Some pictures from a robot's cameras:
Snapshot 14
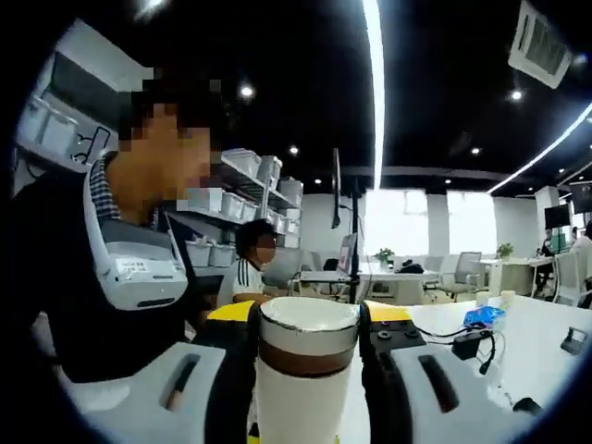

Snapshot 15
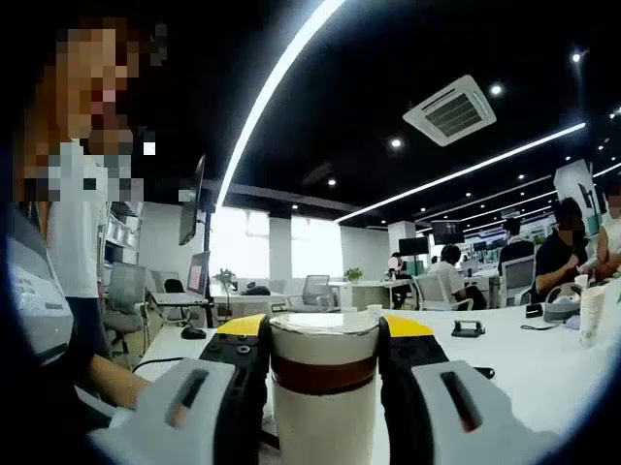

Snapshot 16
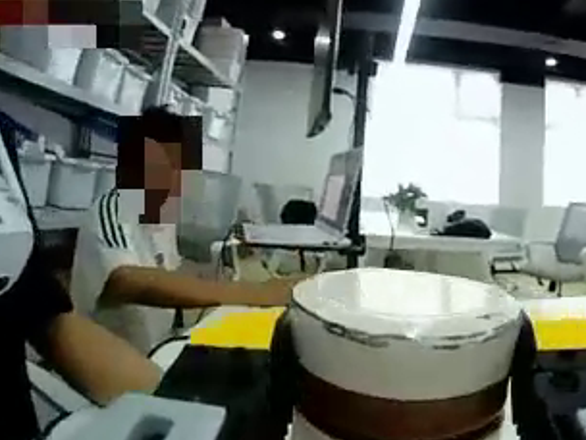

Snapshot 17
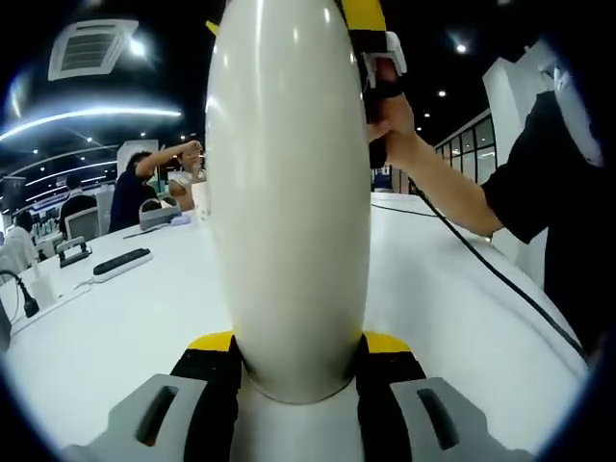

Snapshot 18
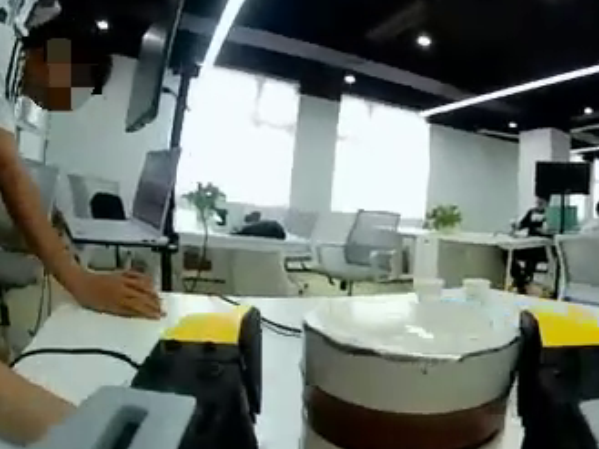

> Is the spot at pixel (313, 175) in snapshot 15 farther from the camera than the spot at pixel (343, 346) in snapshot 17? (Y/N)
Y.
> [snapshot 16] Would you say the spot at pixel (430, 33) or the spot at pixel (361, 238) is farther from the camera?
spot at pixel (430, 33)
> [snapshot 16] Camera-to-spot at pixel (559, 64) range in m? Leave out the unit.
3.92
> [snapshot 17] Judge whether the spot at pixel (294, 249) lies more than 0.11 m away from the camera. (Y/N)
N.
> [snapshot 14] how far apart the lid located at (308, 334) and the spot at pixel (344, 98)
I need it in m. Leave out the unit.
2.78
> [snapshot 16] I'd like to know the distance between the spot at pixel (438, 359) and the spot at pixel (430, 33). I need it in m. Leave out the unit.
4.35
